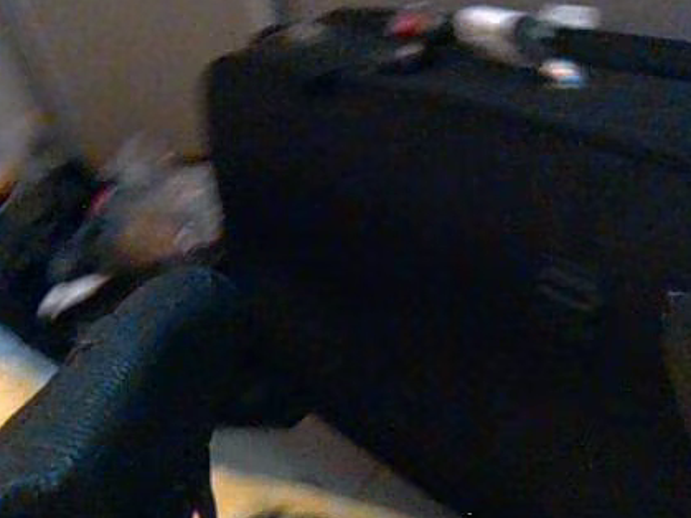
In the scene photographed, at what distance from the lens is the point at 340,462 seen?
0.963m

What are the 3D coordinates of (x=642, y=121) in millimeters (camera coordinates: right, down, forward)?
(218, -101, 476)

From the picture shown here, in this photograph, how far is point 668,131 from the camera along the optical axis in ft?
1.514

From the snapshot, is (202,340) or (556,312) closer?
(202,340)

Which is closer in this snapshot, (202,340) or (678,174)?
(202,340)

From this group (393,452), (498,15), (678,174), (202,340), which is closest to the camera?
(202,340)

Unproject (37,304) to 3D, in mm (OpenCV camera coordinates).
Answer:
(-487, 72, 1104)

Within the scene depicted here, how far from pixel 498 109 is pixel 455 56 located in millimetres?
138

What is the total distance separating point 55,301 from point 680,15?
3.074 feet

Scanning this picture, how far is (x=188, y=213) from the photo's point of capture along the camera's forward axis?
1.037 metres

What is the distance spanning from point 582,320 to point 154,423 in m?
0.513

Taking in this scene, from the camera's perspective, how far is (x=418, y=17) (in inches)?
27.71

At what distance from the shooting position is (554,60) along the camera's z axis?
0.579 meters

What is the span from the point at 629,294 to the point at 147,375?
0.487 metres

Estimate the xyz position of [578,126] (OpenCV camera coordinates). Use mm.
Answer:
(171, -98, 481)

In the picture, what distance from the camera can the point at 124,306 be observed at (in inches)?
3.39

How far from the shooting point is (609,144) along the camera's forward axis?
1.529 ft

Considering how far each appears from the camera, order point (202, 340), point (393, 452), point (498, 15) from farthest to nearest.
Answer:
point (393, 452)
point (498, 15)
point (202, 340)

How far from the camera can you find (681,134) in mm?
455

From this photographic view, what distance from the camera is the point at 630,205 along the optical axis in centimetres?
46.8

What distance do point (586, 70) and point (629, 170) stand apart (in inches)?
5.60
